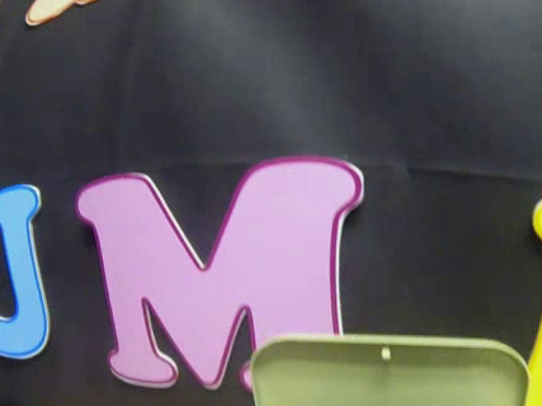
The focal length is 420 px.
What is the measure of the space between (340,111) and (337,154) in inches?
1.92

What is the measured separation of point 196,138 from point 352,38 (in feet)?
0.640

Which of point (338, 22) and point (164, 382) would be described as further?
point (164, 382)

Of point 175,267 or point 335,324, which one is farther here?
point 175,267

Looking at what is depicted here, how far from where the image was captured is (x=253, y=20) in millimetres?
417

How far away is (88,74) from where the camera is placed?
0.485m

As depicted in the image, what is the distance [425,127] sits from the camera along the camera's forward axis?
0.359 metres

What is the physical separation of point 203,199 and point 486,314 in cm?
31.8

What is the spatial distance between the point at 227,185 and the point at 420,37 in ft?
0.838

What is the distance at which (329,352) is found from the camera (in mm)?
235

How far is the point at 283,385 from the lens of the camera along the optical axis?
0.818ft

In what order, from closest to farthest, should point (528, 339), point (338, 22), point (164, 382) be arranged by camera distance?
point (528, 339) → point (338, 22) → point (164, 382)

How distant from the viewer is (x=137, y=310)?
0.475 metres

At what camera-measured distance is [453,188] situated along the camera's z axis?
0.351m

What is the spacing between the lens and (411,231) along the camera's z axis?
36.6 cm

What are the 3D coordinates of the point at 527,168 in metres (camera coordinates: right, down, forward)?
(0.229, -0.049, 0.327)

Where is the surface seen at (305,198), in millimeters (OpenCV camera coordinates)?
(33, -5, 396)

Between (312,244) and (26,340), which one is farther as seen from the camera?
(26,340)

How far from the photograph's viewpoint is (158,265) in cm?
45.7

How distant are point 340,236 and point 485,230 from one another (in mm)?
138

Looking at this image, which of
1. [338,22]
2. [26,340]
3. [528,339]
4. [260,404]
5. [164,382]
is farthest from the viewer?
[26,340]

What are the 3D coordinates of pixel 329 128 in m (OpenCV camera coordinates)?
(0.052, -0.082, 0.390)

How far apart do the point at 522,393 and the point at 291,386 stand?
0.504 ft
